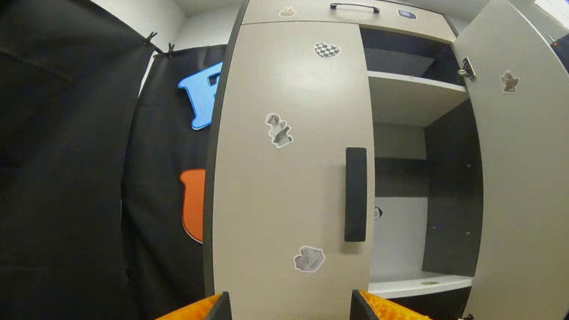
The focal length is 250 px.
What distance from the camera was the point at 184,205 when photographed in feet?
2.517

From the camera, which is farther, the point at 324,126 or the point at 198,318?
the point at 324,126

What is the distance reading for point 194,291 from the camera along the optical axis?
683 millimetres

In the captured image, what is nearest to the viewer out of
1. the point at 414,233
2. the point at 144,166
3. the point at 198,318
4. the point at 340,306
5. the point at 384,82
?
the point at 198,318

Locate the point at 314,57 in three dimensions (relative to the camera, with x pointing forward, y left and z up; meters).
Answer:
(0.387, -0.049, 0.206)

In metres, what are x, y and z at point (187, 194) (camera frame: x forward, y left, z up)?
(0.778, 0.339, -0.127)

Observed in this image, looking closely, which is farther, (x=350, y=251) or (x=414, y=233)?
(x=414, y=233)

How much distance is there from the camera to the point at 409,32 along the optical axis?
0.403 m

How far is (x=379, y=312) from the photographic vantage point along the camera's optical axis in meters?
0.097

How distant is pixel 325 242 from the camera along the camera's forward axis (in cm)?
31.6

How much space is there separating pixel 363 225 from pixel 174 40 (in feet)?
5.031

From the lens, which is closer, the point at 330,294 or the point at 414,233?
the point at 330,294

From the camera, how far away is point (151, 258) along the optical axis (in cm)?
69.7

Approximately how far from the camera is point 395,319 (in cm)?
8.5

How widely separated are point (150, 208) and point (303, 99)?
699 millimetres

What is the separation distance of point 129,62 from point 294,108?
0.823 m

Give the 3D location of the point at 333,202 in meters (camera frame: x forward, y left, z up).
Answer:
(0.325, -0.068, -0.066)

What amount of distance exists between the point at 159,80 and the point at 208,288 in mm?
940

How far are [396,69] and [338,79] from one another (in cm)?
33.3

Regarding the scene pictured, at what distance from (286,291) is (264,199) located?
16.1 centimetres

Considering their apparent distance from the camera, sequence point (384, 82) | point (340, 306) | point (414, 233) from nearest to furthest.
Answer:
point (340, 306) → point (384, 82) → point (414, 233)

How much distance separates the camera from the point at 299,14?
1.401 ft

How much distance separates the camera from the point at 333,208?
0.323 m
